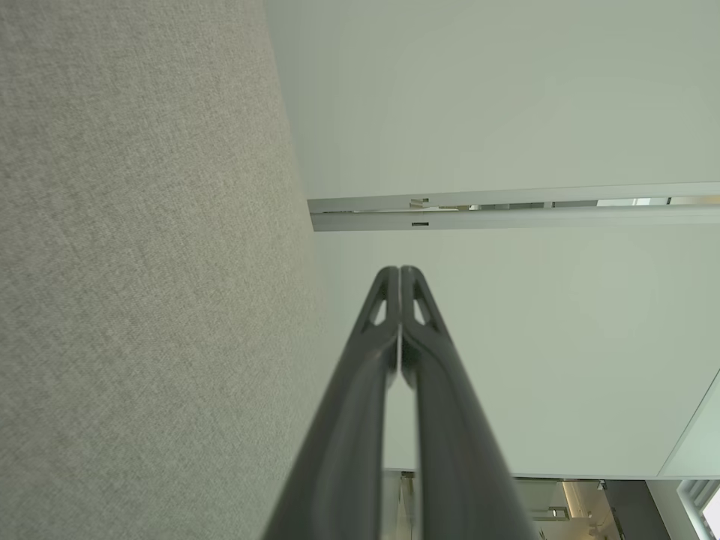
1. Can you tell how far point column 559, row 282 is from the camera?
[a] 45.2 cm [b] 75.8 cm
b
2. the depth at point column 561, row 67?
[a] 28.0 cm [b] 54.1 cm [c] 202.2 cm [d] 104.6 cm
b
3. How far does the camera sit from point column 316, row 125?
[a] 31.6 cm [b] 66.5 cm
b
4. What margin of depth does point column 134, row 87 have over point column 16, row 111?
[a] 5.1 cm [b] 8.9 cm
a
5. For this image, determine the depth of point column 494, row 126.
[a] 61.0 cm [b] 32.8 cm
a
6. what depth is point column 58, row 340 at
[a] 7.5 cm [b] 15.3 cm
b
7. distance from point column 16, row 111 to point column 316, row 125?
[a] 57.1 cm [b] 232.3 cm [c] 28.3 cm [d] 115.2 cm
a
